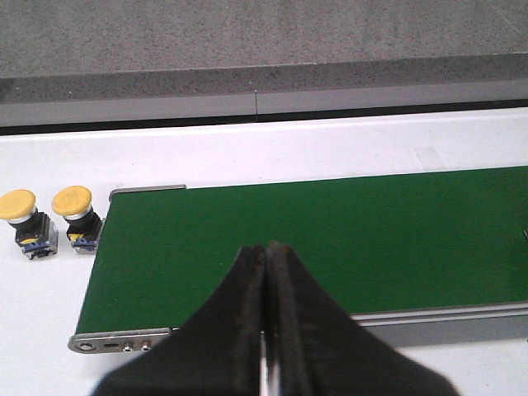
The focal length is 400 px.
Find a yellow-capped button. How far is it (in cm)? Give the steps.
Position in the image: (72, 201)
Edge pixels: (54, 200), (91, 200)
Span in pixels = 91 - 54 = 37 px
True span ~ 3.6 cm
Distance from the camera = focal length * true span / span in pixels = 400 * 3.6 / 37 = 38.9 cm
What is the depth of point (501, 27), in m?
0.585
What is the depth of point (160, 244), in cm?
37.5
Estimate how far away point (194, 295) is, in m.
0.337
